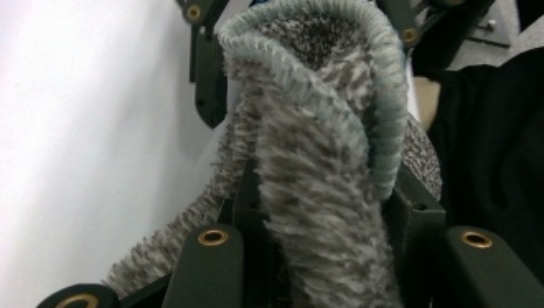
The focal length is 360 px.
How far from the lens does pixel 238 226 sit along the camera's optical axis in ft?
0.24

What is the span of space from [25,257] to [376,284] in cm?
14.9

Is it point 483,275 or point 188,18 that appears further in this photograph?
point 188,18

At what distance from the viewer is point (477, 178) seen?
26.6 centimetres

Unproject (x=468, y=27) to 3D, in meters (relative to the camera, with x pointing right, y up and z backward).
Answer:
(0.246, 0.159, -0.433)

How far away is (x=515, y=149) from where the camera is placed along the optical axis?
27.2 centimetres

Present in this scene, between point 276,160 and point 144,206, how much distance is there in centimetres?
11.4

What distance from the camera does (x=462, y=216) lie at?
0.26m

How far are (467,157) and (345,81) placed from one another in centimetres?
25.4

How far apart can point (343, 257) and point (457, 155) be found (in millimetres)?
265

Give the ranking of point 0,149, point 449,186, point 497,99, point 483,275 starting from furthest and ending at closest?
point 497,99 → point 449,186 → point 0,149 → point 483,275

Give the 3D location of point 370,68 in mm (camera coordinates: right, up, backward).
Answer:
(20, 17, -72)

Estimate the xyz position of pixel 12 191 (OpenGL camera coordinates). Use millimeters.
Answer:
(-114, -17, -163)

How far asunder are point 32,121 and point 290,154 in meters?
0.16

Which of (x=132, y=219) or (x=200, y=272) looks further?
(x=132, y=219)

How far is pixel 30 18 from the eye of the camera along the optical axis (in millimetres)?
204

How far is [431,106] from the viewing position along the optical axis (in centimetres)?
34.3

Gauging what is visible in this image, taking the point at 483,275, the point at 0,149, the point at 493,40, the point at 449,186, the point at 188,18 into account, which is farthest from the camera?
the point at 493,40

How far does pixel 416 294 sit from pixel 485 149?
0.26 meters

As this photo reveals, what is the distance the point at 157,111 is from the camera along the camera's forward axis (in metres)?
0.19

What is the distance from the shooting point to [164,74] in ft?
0.66

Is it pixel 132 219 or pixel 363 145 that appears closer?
pixel 363 145

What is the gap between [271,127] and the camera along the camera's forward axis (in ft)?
0.24
